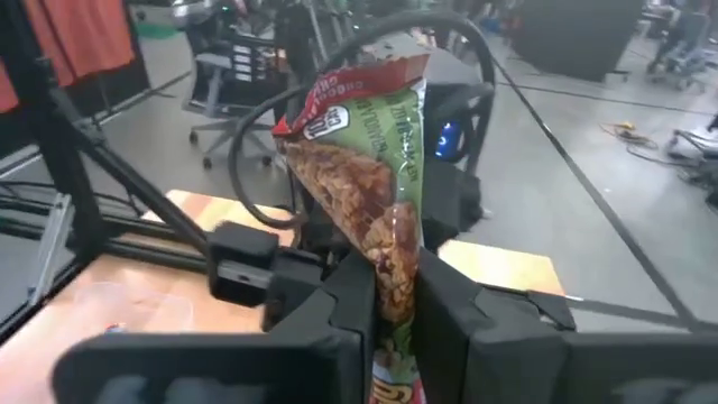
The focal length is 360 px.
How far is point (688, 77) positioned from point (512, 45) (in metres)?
1.97

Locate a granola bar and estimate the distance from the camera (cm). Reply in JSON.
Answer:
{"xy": [365, 157], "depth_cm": 9.6}

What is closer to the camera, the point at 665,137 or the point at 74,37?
the point at 74,37

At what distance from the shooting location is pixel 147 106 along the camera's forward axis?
9.849 ft

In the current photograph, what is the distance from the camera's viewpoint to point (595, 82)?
454.3 centimetres

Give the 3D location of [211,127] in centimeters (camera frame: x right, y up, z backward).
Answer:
(-111.3, 56.8, -275.6)

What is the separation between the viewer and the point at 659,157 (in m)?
3.31

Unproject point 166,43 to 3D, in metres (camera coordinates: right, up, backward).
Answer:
(-2.262, 1.876, -4.265)

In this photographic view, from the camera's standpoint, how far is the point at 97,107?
2.71 metres

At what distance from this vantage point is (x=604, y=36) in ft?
13.51

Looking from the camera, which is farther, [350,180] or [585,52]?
[585,52]

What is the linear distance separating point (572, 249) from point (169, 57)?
415.7cm

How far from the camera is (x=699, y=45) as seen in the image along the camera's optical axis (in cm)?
398.3

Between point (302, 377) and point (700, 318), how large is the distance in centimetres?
248.3

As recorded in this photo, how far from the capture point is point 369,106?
0.10 metres

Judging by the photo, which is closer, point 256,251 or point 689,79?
point 256,251

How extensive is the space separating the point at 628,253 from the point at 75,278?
8.484 feet

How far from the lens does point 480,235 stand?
6.987 ft
